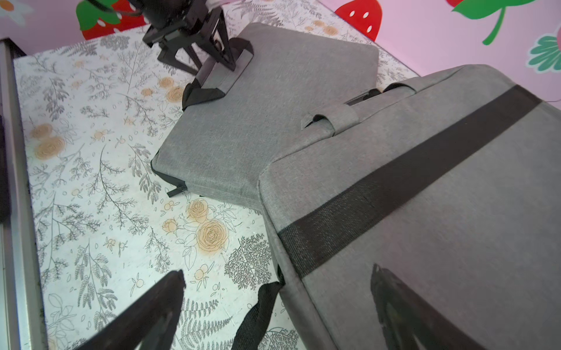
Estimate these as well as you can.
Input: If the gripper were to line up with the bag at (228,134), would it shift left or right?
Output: left
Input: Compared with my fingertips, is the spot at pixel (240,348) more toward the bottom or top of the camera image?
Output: bottom
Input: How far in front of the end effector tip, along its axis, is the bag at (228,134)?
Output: 219 millimetres
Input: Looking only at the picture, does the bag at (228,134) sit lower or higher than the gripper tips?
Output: higher
